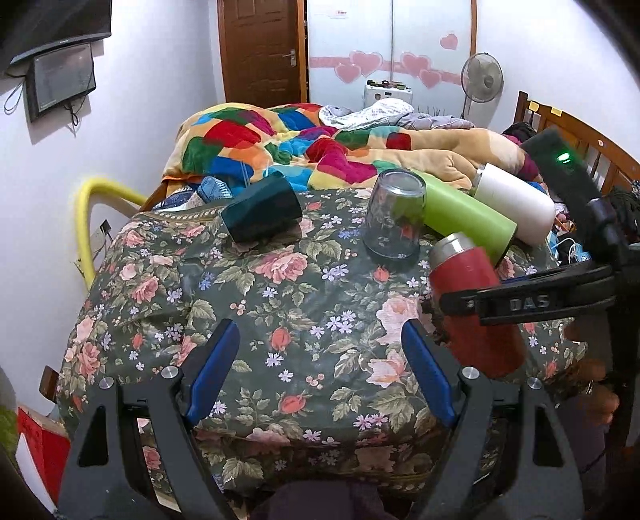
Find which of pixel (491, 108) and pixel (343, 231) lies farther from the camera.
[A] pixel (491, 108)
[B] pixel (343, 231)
[A]
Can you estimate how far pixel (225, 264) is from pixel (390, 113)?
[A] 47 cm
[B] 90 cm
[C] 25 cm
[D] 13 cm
[B]
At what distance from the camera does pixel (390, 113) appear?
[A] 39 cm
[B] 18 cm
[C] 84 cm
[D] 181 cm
[C]
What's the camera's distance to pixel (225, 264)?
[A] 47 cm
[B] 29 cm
[B]
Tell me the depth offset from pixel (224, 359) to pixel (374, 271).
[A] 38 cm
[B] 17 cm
[B]
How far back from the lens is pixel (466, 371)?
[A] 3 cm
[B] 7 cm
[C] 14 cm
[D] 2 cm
[B]
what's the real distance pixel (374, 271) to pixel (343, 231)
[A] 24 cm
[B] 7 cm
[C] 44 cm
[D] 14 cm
[B]
